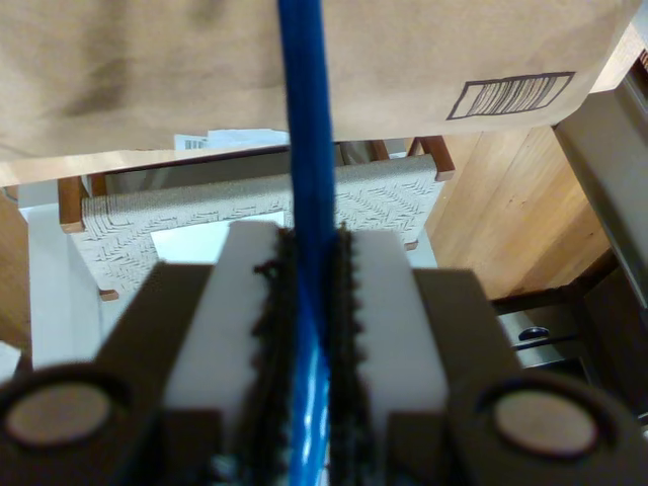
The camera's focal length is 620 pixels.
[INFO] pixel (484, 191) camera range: 2.18 m
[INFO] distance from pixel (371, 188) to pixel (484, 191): 1.00 m
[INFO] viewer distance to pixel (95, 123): 0.33 m
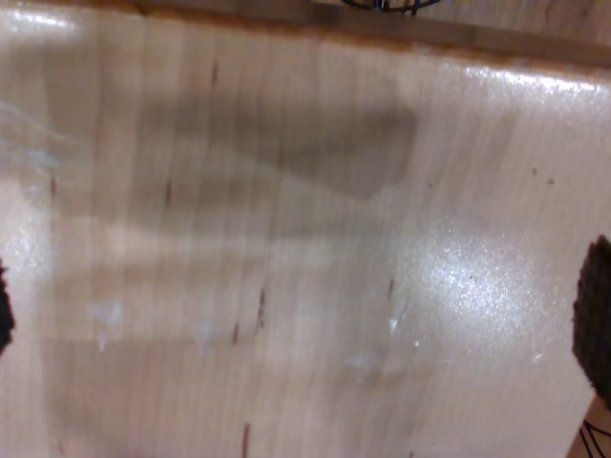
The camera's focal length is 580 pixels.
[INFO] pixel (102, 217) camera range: 0.11 m
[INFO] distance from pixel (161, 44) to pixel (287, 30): 0.02 m
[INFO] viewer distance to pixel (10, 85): 0.09 m
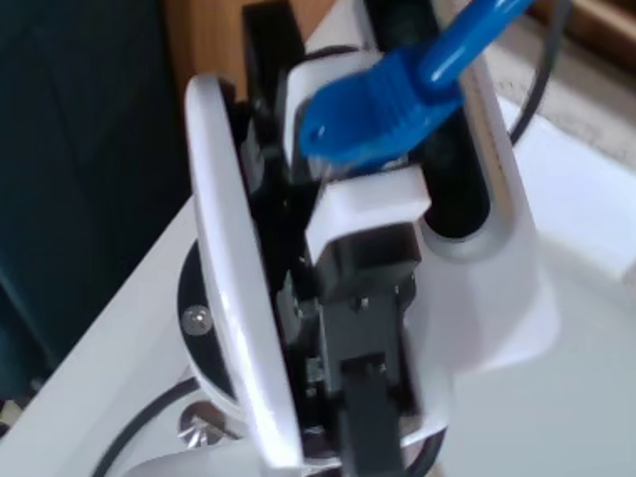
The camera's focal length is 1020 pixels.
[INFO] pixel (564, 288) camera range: 1.41 m
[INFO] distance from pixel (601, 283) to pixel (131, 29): 1.31 m
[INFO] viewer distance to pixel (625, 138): 1.34 m
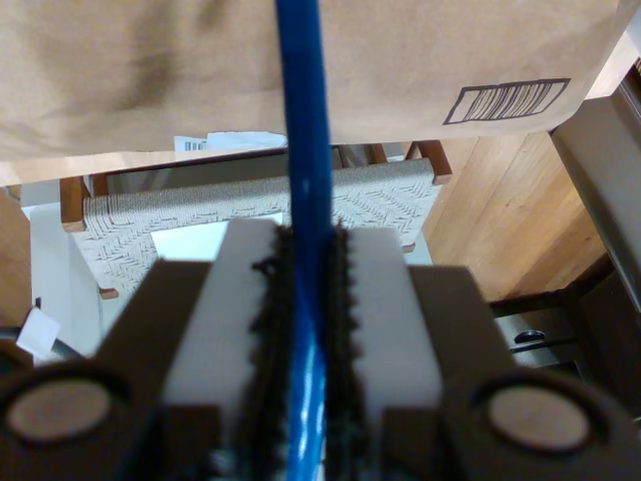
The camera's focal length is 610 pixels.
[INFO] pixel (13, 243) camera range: 1.94 m
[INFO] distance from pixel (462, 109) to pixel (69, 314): 1.38 m
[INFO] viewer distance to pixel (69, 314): 1.52 m
